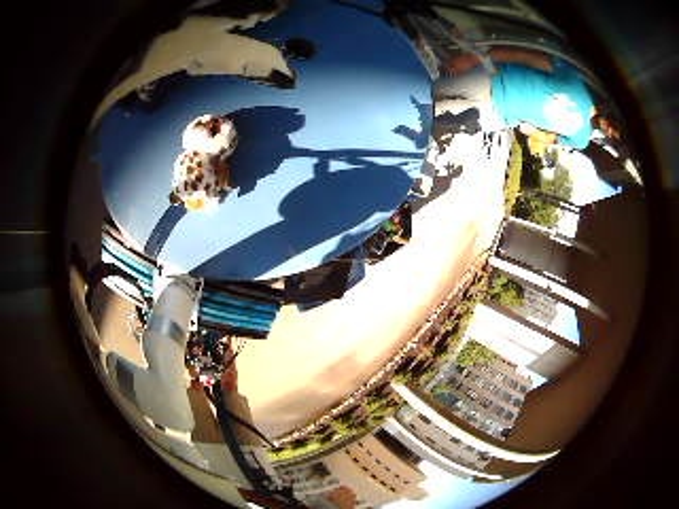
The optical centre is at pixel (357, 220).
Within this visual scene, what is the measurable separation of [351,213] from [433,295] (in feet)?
12.396

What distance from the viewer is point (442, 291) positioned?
3.665 metres

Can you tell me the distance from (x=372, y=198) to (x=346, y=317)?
1.690 meters

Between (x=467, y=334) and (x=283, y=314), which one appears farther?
(x=467, y=334)

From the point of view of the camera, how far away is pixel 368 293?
1851mm

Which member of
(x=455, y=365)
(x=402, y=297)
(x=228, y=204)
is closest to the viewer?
(x=228, y=204)

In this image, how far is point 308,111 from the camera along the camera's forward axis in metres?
0.274

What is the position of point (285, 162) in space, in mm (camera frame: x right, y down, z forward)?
(-140, -146, 287)

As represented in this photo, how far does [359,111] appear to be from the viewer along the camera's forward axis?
0.337 metres

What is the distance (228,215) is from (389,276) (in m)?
1.969

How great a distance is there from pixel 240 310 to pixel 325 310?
130.8 cm

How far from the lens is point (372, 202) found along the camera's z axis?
456mm

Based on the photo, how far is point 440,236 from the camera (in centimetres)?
256.3

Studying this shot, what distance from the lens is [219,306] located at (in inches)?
12.08

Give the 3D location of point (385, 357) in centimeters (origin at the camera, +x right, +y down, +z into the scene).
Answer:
(65.6, 268.6, 293.9)

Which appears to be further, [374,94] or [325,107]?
[374,94]

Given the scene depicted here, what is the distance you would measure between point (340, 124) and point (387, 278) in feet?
6.280

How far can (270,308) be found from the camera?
1.316 ft

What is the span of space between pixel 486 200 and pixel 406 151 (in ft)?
16.354

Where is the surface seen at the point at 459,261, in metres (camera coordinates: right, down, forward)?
(2.782, 0.720, 3.773)

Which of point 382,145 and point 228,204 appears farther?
point 382,145

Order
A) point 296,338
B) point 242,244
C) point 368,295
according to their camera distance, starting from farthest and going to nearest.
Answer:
point 368,295 → point 296,338 → point 242,244

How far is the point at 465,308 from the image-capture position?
15.010 ft
